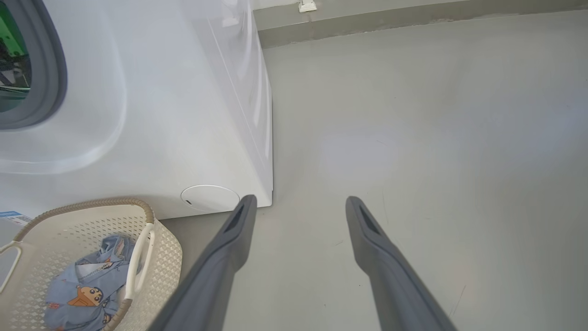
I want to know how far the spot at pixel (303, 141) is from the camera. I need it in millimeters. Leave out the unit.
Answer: 566
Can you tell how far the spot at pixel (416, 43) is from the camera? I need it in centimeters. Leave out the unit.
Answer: 76.7
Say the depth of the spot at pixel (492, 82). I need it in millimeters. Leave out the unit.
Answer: 599
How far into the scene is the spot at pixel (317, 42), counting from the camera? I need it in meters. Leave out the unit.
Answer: 0.839
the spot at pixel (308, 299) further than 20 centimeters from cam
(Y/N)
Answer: Y
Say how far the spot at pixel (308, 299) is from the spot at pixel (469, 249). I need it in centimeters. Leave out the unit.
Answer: 28.0
